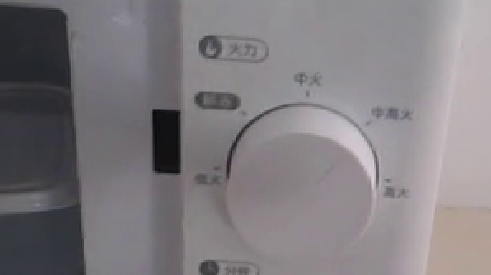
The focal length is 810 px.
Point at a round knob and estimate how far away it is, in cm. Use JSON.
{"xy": [300, 190], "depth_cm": 23.2}
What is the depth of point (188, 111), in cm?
23.8
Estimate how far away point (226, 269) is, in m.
0.262
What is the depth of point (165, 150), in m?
0.277
